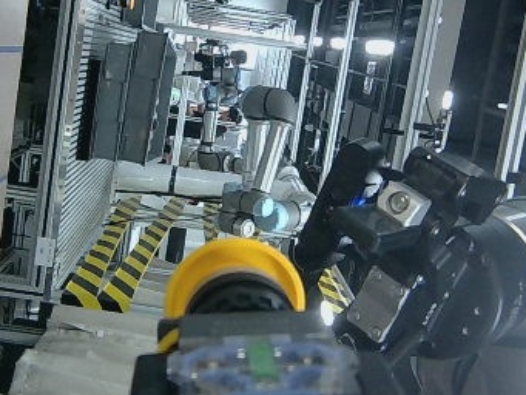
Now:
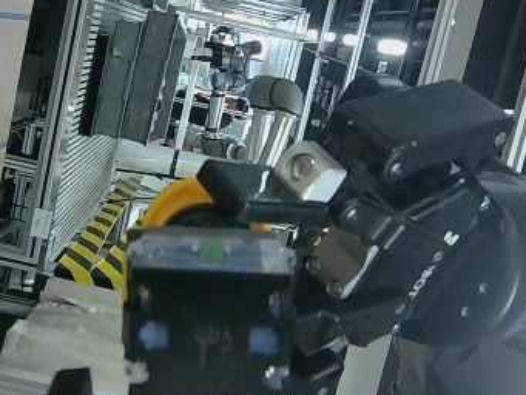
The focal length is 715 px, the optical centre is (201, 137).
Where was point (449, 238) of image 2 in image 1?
moved
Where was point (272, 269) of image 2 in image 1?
moved
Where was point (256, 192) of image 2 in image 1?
moved
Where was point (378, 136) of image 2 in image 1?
moved
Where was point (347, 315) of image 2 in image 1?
moved
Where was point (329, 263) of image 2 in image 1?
moved
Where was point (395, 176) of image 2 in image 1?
moved
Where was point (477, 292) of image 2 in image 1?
moved
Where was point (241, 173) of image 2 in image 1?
moved
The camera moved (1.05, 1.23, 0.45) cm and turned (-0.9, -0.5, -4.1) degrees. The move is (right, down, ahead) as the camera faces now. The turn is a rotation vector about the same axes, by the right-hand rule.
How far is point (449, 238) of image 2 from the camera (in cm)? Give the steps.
In image 1: it moved, so can't triangulate
Depth by eye ≈ 27.1 cm
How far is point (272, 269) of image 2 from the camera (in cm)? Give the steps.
In image 1: it moved, so can't triangulate
Depth by eye ≈ 19.7 cm
